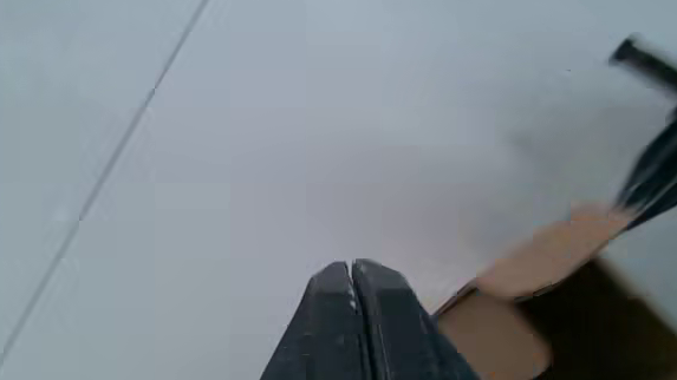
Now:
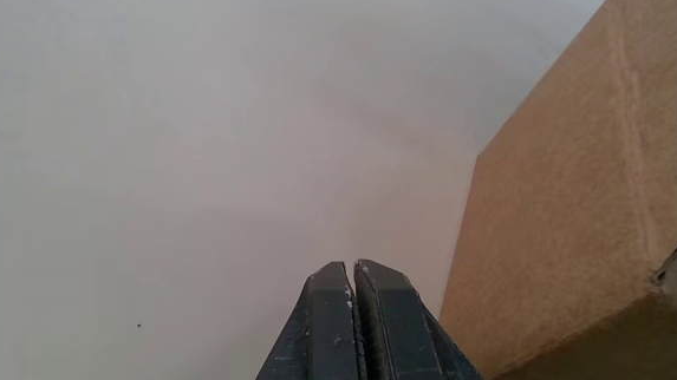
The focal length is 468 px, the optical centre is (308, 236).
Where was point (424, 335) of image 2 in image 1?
on the gripper
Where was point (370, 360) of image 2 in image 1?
on the gripper
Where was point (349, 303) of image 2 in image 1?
on the gripper
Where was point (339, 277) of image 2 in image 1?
on the gripper
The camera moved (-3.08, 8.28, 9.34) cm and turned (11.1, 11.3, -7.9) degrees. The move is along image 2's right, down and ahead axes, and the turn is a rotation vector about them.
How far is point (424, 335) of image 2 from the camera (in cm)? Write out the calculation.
In image 1: it moves with the camera, so can't triangulate
Estimated depth ≈ 6.7 cm
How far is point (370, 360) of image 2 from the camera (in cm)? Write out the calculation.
In image 1: it moves with the camera, so can't triangulate
Estimated depth ≈ 6.8 cm
